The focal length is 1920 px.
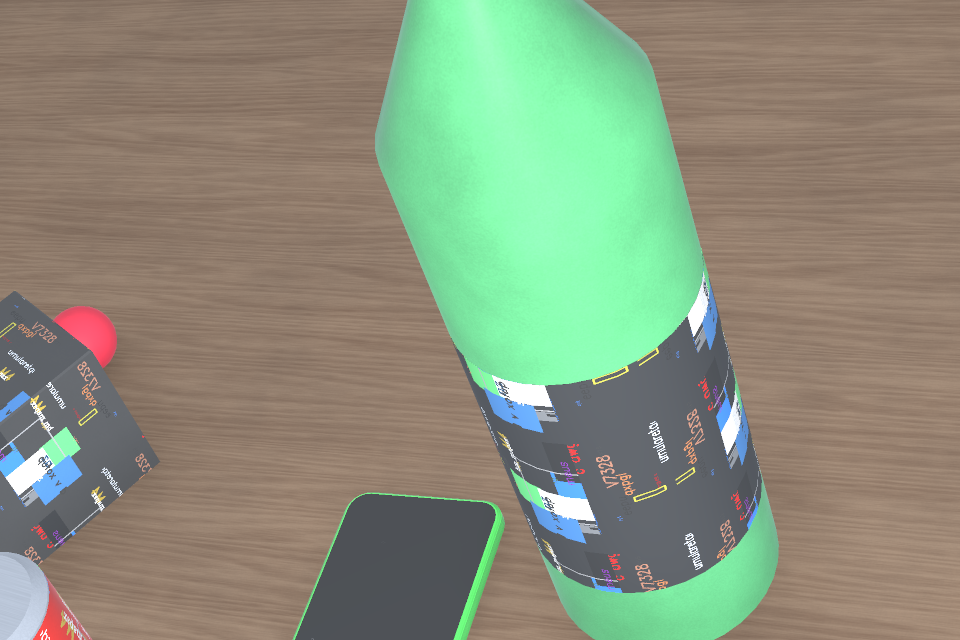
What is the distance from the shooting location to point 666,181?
0.583m

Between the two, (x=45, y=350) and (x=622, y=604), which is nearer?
(x=622, y=604)

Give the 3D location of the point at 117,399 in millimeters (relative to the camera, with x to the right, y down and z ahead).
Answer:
(-155, 34, 822)

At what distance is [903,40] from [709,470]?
33.8cm

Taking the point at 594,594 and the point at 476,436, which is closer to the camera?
the point at 594,594

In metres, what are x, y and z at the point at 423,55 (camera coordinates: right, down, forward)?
(-0.016, -0.075, 0.547)

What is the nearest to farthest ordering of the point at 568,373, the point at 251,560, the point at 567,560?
1. the point at 568,373
2. the point at 567,560
3. the point at 251,560

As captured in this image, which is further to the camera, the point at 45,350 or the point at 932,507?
the point at 45,350

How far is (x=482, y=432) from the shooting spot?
814 mm

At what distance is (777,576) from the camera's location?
724mm

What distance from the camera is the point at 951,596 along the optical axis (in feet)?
2.289

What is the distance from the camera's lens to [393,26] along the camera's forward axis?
1.031 meters

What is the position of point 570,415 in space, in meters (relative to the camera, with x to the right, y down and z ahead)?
(0.029, 0.031, 0.618)

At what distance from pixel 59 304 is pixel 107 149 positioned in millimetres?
114

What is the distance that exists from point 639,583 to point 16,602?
0.215m

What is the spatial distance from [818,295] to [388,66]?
0.979 ft

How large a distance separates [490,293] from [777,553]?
0.207m

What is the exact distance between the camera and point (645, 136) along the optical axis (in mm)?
564

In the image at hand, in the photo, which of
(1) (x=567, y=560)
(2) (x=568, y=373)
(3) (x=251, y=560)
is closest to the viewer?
(2) (x=568, y=373)

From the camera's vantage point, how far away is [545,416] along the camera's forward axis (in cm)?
62.1

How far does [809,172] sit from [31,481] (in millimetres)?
369

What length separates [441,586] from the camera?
753 mm

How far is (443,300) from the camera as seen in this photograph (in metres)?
0.606
